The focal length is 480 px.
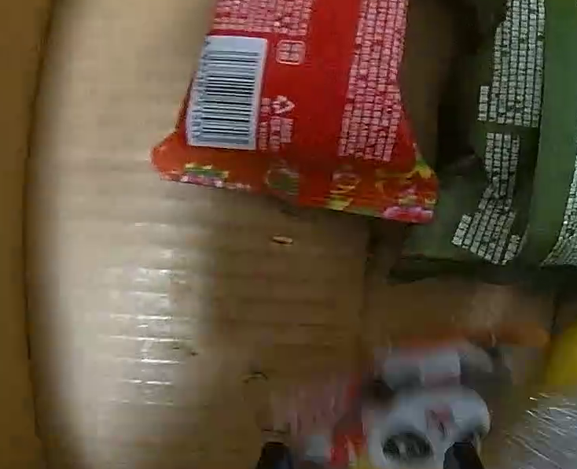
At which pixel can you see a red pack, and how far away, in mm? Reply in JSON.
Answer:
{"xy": [299, 46], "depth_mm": 125}

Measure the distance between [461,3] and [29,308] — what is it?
0.622ft

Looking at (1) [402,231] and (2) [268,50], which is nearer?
(2) [268,50]

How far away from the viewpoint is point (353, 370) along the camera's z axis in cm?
17.4

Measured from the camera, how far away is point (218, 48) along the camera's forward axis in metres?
0.129

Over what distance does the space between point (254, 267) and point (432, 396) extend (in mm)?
74

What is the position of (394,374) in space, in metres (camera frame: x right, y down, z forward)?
(0.032, 0.042, 0.139)

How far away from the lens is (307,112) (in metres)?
0.129

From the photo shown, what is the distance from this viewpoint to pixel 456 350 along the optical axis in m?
0.137

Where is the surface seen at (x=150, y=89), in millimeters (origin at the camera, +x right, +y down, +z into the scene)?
(-48, -51, 157)

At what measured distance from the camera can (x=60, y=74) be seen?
0.500 feet

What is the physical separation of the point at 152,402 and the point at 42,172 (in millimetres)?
95

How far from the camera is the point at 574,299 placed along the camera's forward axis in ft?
0.550

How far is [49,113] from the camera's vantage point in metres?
0.154

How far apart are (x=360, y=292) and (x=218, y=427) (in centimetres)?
7.6

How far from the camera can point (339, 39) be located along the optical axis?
0.408ft

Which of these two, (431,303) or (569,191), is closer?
(569,191)

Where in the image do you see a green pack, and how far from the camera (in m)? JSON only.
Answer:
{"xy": [527, 124], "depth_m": 0.128}
